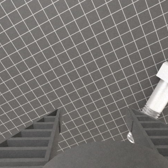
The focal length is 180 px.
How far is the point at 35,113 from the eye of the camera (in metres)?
0.236

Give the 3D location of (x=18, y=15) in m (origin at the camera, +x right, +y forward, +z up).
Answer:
(-0.068, 0.190, 0.071)

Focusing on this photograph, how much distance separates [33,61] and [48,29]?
41mm

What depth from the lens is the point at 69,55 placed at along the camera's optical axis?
20.7 centimetres

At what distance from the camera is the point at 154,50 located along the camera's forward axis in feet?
0.675

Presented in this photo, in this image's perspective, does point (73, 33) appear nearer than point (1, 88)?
Yes

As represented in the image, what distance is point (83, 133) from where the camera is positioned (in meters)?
0.249

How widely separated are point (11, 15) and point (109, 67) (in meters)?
0.120

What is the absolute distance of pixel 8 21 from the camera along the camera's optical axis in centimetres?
19.3

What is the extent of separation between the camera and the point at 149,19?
7.59 inches

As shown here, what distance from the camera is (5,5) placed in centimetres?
18.6

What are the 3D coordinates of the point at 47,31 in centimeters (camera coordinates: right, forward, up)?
(-3.9, 19.7, 5.7)

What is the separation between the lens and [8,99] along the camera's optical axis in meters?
0.229

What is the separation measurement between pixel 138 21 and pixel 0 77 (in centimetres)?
16.9

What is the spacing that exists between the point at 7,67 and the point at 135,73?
0.495 ft

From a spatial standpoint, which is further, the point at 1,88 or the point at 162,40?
the point at 1,88

